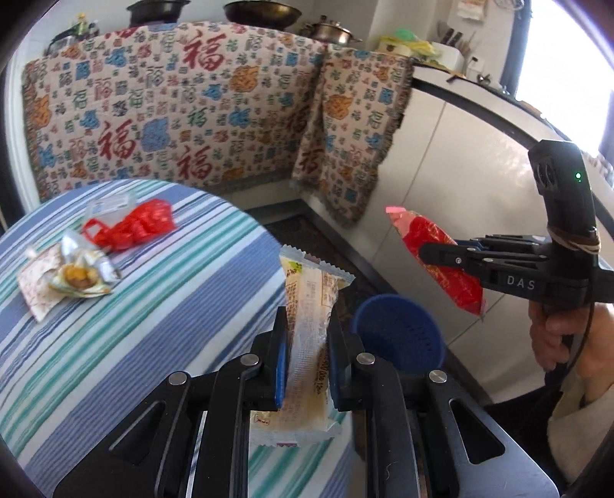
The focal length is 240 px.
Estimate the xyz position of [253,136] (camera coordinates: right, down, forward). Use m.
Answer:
(-0.164, -0.376, 0.676)

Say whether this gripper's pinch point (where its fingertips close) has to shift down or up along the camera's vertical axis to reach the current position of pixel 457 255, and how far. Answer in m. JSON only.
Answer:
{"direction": "up", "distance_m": 0.033}

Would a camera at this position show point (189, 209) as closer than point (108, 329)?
No

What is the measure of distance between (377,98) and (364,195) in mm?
314

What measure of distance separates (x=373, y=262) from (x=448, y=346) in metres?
0.400

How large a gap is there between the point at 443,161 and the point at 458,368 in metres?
0.639

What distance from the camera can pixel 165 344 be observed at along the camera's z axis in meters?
0.169

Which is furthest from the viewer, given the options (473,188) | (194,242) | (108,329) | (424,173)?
(424,173)

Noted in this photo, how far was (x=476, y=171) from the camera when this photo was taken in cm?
42.8

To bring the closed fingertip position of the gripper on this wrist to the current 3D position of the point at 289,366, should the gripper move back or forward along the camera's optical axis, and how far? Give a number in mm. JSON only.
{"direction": "back", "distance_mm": 39}

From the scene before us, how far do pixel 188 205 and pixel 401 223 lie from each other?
290 mm

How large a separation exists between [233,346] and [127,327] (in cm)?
10.7

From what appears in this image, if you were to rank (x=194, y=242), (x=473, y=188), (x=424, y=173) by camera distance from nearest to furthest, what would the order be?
(x=194, y=242)
(x=473, y=188)
(x=424, y=173)

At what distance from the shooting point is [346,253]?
0.947m

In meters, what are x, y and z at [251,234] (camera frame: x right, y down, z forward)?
(-0.069, -0.024, 0.300)

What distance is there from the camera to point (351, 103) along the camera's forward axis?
0.602 metres

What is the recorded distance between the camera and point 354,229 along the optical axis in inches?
33.04

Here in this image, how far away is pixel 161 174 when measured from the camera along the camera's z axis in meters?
0.574

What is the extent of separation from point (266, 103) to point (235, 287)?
2.061 feet

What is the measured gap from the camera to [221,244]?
27.5 cm

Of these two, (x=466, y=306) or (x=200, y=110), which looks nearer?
(x=466, y=306)

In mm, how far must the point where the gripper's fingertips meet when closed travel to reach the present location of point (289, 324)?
26

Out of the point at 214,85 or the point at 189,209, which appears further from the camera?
the point at 214,85

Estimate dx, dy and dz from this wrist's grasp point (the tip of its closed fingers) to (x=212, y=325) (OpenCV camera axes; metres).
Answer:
(-0.084, 0.031, 0.066)

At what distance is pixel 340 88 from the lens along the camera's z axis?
60.5 centimetres

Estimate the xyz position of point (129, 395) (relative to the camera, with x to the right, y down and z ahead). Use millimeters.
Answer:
(-143, 116, 125)

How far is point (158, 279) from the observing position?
0.708 ft
